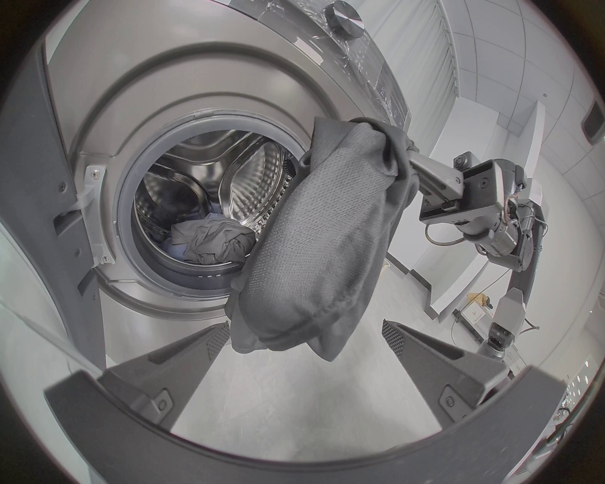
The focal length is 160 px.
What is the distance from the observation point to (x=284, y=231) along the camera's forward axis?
0.328ft

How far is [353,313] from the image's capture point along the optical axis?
14.0cm

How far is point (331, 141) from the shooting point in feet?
0.34

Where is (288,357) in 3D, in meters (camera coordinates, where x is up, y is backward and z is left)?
(-0.445, -0.545, 0.052)

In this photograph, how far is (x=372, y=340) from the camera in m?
0.81

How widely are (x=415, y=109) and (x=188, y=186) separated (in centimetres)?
189.0

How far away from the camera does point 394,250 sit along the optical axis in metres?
2.26

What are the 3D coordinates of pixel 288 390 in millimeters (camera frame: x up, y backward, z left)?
(-506, -430, 47)

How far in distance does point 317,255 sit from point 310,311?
0.144 feet

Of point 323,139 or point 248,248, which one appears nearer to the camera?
point 323,139

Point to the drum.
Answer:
[253,176]

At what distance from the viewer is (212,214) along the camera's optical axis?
457mm

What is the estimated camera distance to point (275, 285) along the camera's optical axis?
4.12 inches

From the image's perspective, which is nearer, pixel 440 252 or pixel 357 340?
pixel 357 340

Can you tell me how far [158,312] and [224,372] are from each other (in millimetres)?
325

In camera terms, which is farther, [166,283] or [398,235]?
[398,235]

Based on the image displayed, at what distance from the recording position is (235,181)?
471 millimetres

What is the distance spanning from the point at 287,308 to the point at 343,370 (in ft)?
2.35
